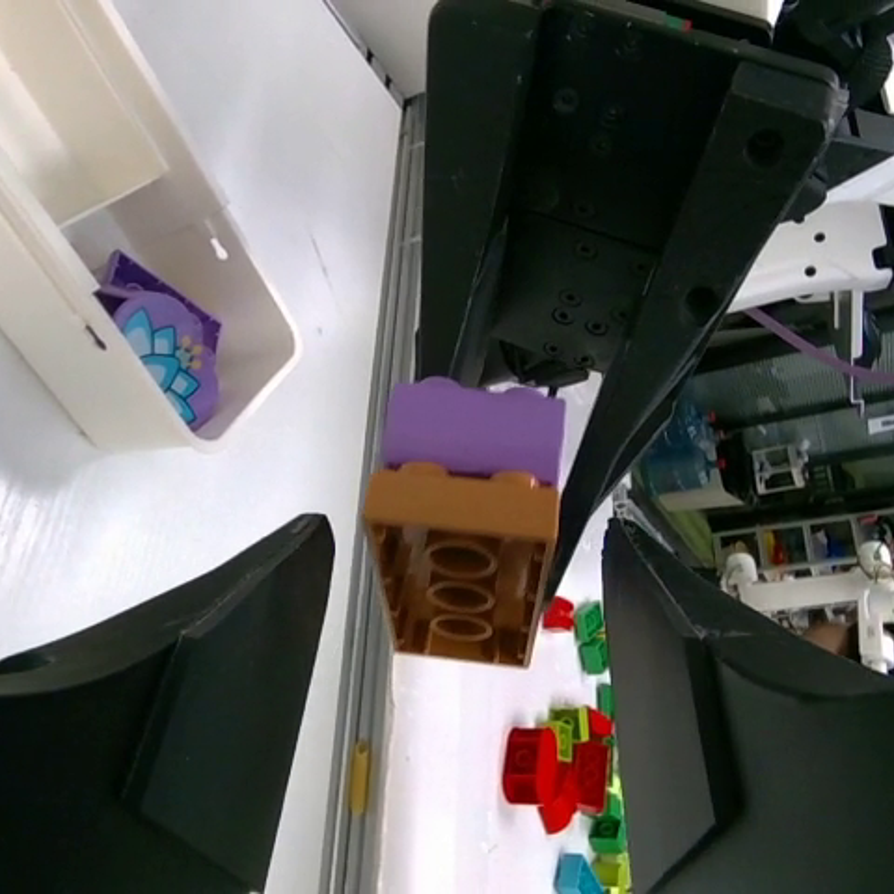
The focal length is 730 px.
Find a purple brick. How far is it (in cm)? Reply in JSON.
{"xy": [477, 433], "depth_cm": 13.1}
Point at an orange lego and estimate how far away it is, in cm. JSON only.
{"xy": [466, 544], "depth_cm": 12.3}
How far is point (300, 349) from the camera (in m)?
0.37
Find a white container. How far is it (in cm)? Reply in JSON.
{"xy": [40, 153], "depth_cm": 31.6}
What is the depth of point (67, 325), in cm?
27.4
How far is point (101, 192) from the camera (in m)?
0.34
